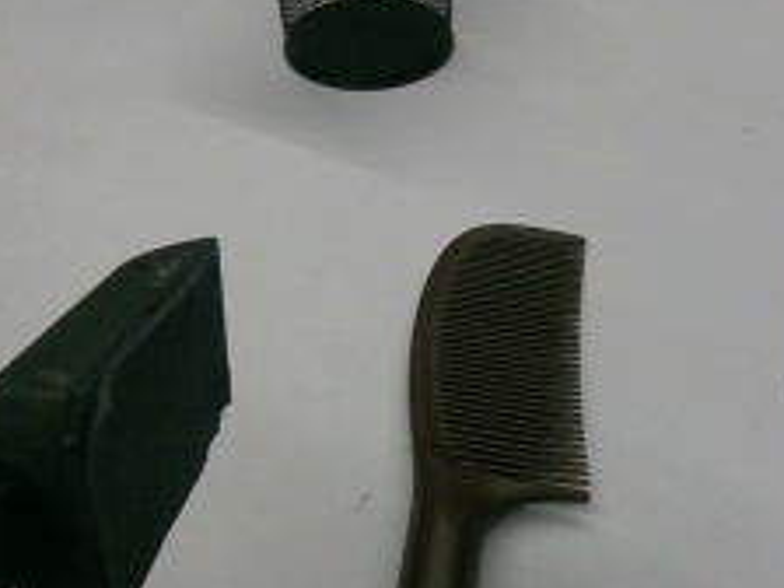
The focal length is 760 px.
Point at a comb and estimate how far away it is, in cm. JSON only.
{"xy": [495, 334], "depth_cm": 23.4}
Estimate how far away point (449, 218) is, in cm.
28.1
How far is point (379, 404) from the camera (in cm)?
22.1
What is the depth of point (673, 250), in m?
0.268
